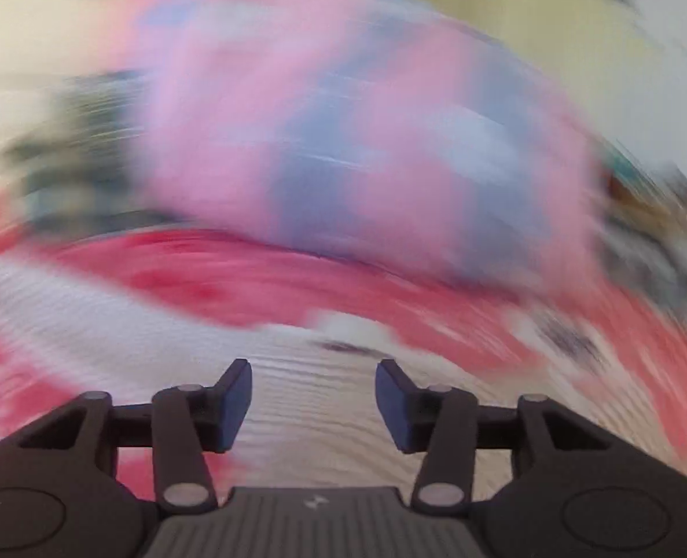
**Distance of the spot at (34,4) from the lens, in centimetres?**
49.1cm

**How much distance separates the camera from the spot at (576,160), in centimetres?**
67.5cm

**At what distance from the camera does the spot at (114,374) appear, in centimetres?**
33.2cm

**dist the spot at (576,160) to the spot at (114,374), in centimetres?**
76.5cm

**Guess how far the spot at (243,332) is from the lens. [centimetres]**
45.8cm

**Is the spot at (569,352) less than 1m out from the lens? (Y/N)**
Y

